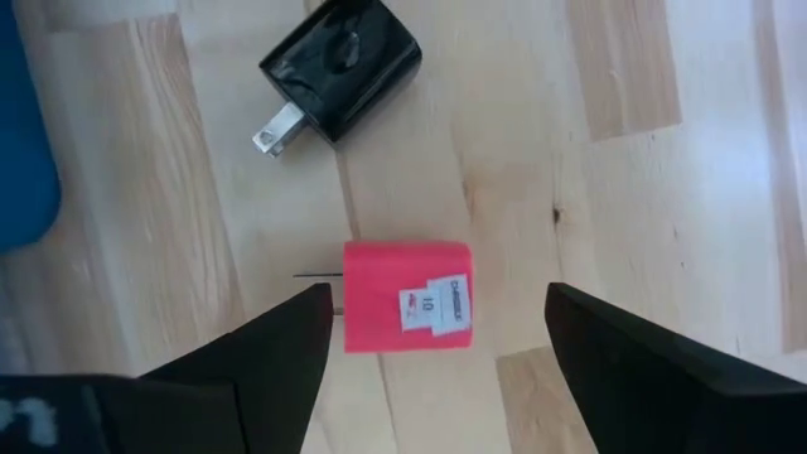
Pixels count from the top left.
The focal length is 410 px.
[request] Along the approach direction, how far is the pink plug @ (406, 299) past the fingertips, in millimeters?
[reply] 9 mm.
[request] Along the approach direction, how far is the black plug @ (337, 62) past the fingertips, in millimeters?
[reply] 28 mm.
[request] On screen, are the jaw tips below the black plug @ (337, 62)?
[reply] Yes.
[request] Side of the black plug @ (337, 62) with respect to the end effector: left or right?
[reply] Left.
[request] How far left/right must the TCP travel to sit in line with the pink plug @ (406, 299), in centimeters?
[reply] 1.0 cm left.
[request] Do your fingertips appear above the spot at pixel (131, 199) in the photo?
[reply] No.
